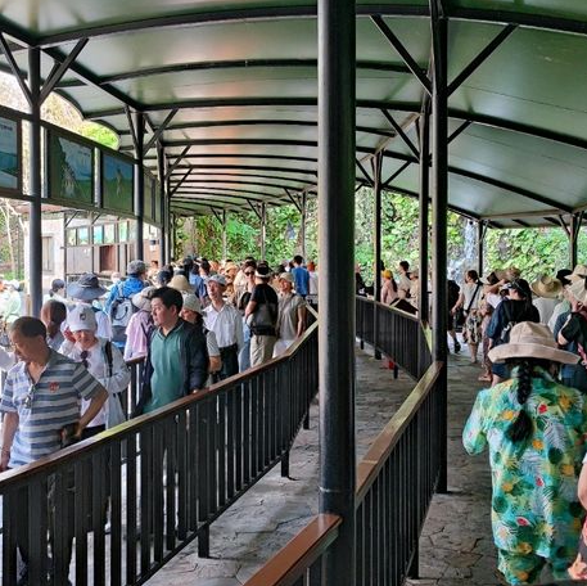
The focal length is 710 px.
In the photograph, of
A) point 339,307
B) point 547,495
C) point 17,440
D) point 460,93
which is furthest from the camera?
point 460,93

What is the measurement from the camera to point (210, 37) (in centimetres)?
687

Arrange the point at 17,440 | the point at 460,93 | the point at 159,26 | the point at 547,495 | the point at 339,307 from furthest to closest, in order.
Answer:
the point at 460,93 > the point at 159,26 > the point at 17,440 > the point at 547,495 > the point at 339,307

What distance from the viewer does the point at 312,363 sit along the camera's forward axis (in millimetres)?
7906

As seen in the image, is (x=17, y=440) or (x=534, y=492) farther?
(x=17, y=440)

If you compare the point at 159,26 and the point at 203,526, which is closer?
the point at 203,526

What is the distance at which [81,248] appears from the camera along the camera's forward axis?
22215 mm

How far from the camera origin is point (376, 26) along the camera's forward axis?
6.24 meters

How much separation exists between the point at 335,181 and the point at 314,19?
14.8 feet

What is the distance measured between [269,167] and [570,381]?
10.9 metres

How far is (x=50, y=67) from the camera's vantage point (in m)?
8.00

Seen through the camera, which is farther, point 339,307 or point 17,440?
point 17,440

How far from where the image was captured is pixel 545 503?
3.16 m

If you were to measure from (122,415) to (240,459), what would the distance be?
0.92 m

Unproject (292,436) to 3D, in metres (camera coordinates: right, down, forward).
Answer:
(-0.01, 1.33, 6.62)

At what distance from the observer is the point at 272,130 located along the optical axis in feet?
38.0

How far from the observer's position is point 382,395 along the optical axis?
10.1m

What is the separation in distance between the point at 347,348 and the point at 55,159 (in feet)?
19.6

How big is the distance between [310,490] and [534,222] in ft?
42.8

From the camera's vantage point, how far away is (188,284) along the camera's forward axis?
7.57 m

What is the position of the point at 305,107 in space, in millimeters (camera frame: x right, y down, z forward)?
(154, -2521, 9592)

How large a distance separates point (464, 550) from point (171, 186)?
15.5m

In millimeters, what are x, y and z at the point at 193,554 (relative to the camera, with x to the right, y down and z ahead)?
(-679, 1765, 4801)
